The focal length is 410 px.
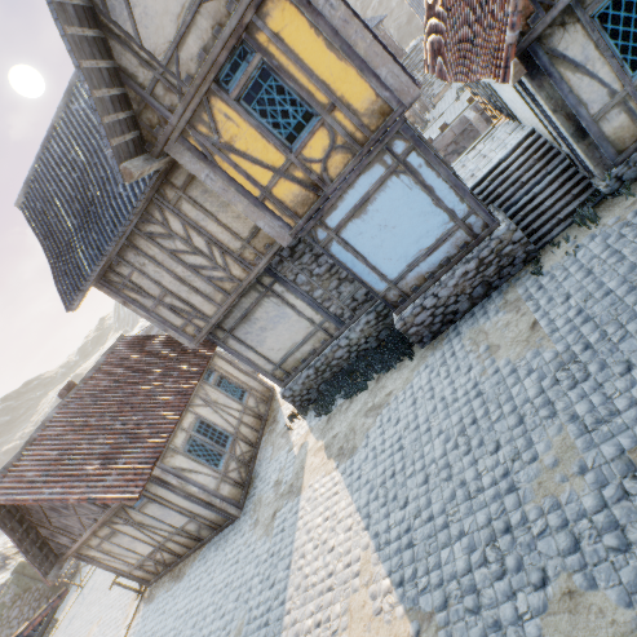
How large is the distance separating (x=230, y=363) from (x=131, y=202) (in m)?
8.26

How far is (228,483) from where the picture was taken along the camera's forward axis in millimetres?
12917

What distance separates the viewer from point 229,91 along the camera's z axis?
7.80 m

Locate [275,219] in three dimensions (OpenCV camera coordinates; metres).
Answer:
(-0.86, -2.09, 8.90)

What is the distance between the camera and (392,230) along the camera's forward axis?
344 inches

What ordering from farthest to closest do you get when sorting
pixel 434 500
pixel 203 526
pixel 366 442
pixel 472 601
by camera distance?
1. pixel 203 526
2. pixel 366 442
3. pixel 434 500
4. pixel 472 601

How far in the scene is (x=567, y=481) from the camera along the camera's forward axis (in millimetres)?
5052

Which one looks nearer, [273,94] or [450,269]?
[273,94]

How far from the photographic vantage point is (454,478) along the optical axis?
663cm

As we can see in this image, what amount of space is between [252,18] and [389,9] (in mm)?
84468

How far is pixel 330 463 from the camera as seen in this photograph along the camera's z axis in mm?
10155

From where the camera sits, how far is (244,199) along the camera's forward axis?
880 centimetres

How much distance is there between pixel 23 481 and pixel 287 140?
37.2 ft

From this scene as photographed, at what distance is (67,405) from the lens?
14.4 metres

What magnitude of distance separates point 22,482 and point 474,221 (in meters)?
13.4

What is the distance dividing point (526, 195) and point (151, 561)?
15.8 m

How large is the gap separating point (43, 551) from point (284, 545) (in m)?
8.81

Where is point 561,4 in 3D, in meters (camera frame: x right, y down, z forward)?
(3.58, -4.61, 5.93)

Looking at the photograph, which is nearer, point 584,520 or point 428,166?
point 584,520

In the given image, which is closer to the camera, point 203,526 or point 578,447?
point 578,447

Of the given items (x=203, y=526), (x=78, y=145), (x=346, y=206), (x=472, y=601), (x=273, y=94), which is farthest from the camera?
(x=203, y=526)

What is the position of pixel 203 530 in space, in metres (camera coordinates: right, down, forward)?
(-3.52, 6.60, 13.00)

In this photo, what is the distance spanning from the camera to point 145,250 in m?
10.6
